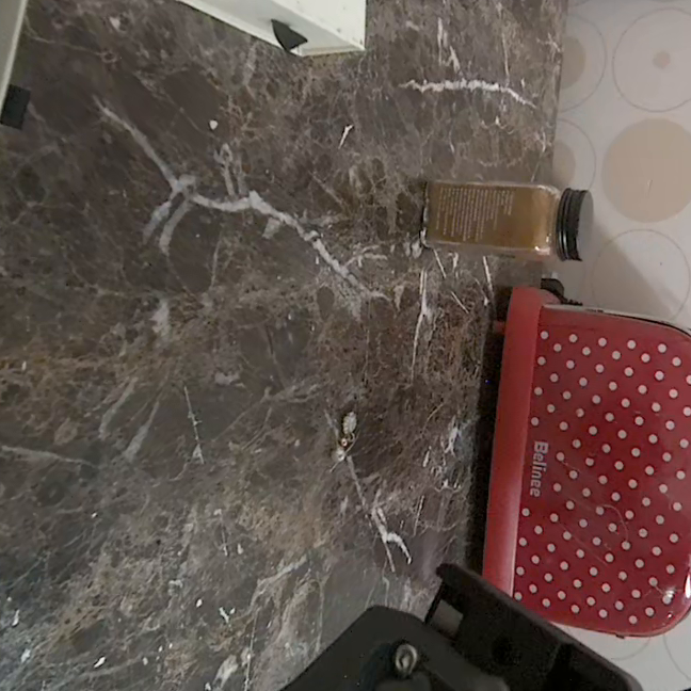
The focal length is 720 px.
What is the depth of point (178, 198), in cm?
27.9
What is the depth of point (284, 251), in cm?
34.3
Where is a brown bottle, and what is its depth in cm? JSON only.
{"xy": [526, 221], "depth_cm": 44.6}
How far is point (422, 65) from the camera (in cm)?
46.0
